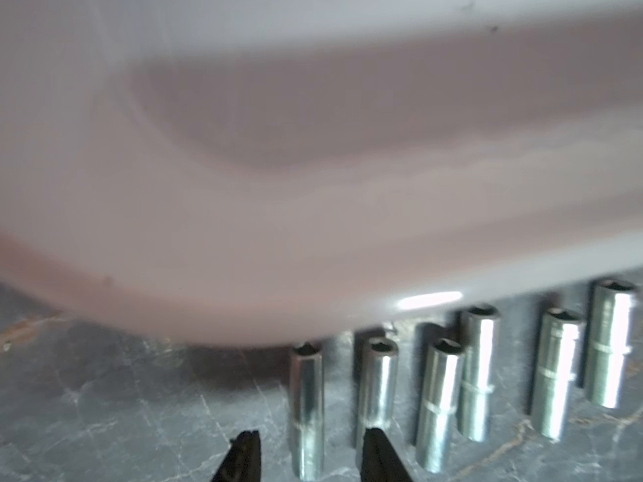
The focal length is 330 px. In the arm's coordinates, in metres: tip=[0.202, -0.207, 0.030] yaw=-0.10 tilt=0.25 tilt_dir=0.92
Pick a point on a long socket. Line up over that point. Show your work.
Long socket: at (443, 359)
Where the gripper would land: (303, 398)
Gap right in the picture ≈ 0.048 m
Gap up in the picture ≈ 0.013 m
Picture right, in the arm's axes = (cos(yaw), sin(yaw)) = (cos(-0.10), sin(-0.10)) = (0.995, -0.100)
Picture up, in the arm's axes = (-sin(yaw), cos(yaw)) = (0.100, 0.995)
Move = gap right · picture right + gap up · picture up = 0.048 · (0.995, -0.100) + 0.013 · (0.100, 0.995) = (0.049, 0.008) m
Goal = tip + move = (0.202, -0.207) + (0.049, 0.008) = (0.251, -0.199) m
Distance to move = √(0.049² + 0.008²) = 0.050 m
Lined up already (within 0.02 m)? 0.050 ≥ 0.02, so no
